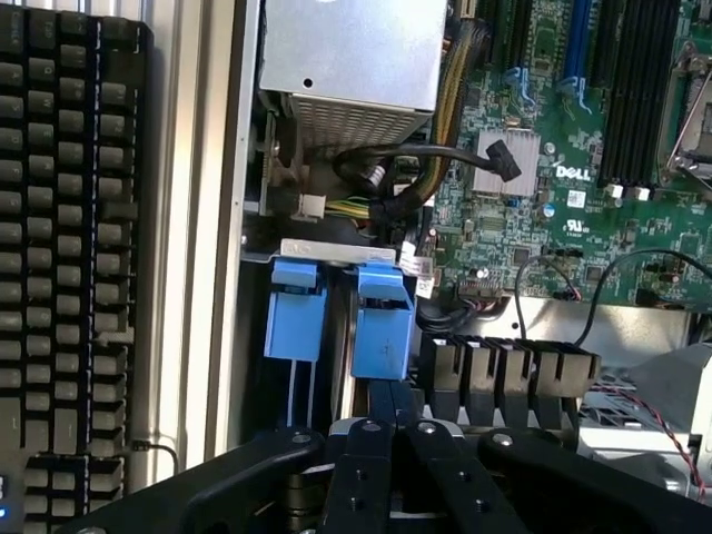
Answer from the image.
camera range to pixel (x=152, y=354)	32.4 centimetres.
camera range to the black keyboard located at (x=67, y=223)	27.3 centimetres.
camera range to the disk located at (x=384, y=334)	17.3 centimetres.
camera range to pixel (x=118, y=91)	26.7 centimetres.
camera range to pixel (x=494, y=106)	30.5 centimetres.
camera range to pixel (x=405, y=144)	21.9 centimetres.
